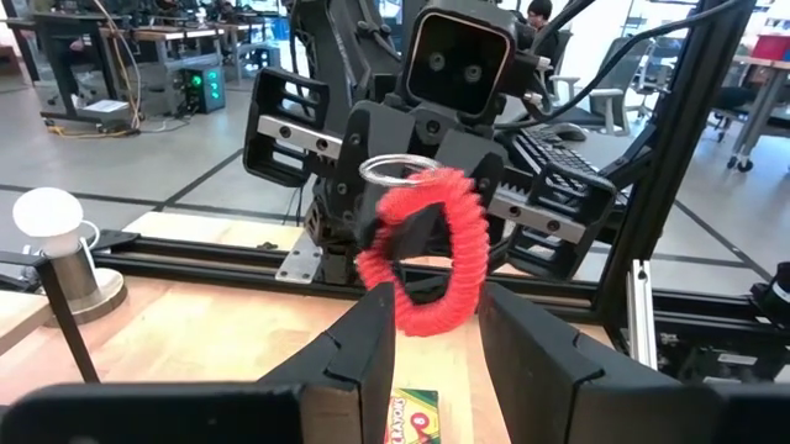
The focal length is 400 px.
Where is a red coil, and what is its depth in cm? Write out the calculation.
Location: (426, 320)
Edge pixels: (409, 188), (441, 332)
Apparent size = √((441 − 409)² + (332 − 188)²) = 148 px
Real size ≈ 4.5 cm
Depth = focal length × real size ÷ apparent size = 400 × 4.5 ÷ 148 = 12.2 cm
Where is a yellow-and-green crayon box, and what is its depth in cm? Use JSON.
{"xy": [412, 417], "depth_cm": 38.2}
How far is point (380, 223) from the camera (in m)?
0.127
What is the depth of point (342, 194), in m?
0.193
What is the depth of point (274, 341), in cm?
47.5
